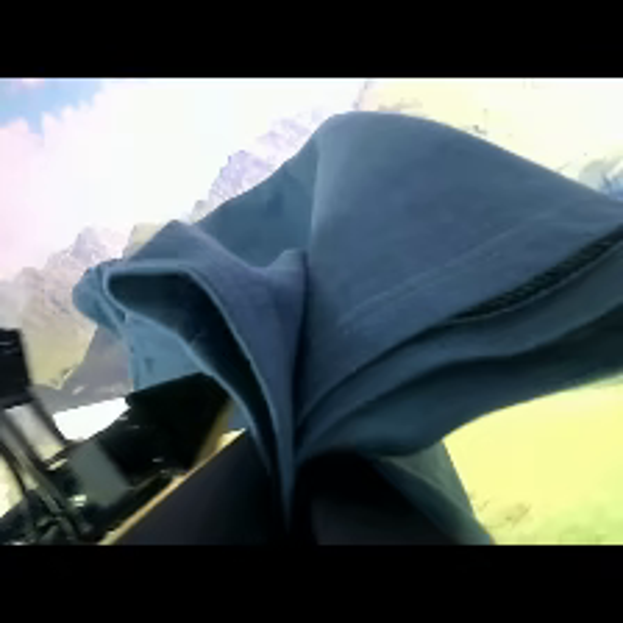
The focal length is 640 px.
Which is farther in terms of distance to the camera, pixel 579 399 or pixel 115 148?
pixel 115 148

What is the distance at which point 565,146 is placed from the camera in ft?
1.187

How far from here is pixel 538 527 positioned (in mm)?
444

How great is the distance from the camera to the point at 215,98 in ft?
1.653

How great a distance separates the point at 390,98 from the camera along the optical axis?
0.416 metres

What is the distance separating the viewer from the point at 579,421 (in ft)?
1.328

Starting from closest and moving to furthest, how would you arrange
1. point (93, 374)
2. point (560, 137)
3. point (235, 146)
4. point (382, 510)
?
point (382, 510), point (560, 137), point (235, 146), point (93, 374)

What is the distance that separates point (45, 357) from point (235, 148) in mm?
405

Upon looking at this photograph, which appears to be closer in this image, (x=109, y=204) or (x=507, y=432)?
(x=507, y=432)

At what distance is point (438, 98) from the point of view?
398 mm

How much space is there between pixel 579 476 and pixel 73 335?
0.538 meters

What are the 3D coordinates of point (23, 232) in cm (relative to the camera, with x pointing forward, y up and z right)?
(72.6, 12.9, -28.1)

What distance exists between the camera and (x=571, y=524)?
1.404 feet

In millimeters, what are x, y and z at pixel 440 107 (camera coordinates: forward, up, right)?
(398, 149, 106)

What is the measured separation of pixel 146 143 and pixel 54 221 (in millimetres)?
176

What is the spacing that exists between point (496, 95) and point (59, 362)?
0.571 m

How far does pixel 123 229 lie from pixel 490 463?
394mm

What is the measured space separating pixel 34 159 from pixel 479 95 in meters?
0.475

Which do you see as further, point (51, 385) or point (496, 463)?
point (51, 385)

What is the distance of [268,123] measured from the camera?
1.576 feet

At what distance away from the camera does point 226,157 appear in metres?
0.514

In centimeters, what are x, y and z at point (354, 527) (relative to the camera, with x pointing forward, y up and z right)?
(10.4, -3.0, 1.4)

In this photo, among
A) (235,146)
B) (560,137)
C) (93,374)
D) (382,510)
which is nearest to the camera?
(382,510)
